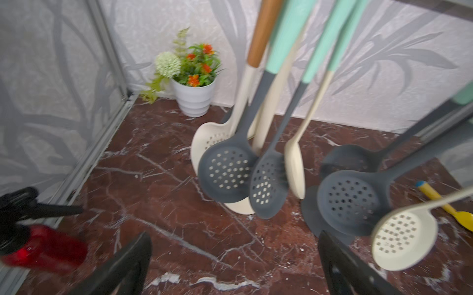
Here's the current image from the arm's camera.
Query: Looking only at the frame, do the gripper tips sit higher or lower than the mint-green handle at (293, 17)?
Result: lower
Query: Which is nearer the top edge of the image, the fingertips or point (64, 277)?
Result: the fingertips
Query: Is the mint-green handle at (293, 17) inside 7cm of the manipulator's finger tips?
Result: no
